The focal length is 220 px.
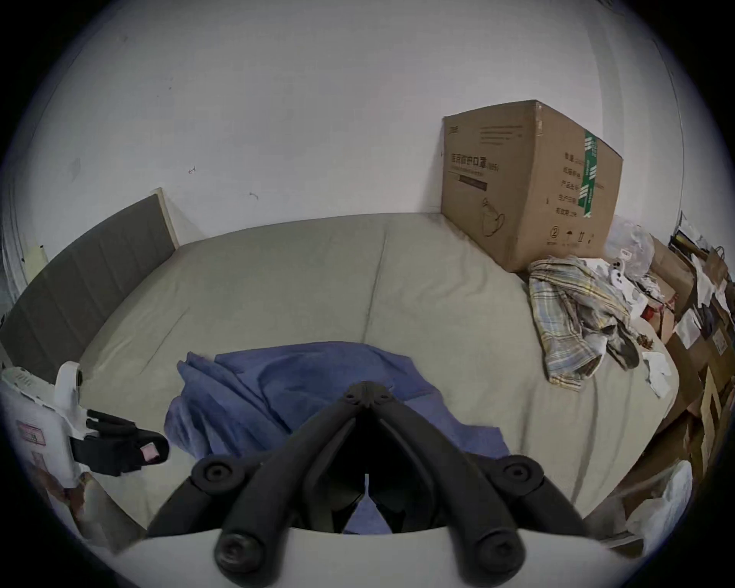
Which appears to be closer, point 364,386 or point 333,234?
point 364,386

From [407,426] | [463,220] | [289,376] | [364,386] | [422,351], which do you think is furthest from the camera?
[463,220]

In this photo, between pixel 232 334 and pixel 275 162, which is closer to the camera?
pixel 232 334

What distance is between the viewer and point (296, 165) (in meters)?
0.847

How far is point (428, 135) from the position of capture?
81.2cm

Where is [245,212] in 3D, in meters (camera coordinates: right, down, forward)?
(-0.614, -0.413, 0.936)

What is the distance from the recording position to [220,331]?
39.5cm

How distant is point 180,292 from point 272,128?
2.556ft

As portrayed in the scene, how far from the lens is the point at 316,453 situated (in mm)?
57

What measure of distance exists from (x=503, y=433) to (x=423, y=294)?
12.68 inches

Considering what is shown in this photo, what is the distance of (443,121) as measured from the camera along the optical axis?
76.9 cm

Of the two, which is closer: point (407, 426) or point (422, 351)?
point (407, 426)

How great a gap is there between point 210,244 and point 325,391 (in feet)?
3.220

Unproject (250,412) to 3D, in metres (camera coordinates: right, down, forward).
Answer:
(-0.162, 0.163, 0.244)

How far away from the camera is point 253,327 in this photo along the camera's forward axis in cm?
40.7

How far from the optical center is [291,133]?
75.3 cm

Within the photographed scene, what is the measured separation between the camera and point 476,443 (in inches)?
8.15

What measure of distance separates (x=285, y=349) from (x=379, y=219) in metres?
0.744

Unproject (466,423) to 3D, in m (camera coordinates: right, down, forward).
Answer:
(0.133, 0.174, 0.240)

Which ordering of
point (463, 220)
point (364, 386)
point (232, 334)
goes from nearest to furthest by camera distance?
point (364, 386)
point (232, 334)
point (463, 220)

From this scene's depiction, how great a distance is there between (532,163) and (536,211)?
133 mm

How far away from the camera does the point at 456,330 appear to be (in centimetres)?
38.0

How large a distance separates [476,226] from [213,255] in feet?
3.398
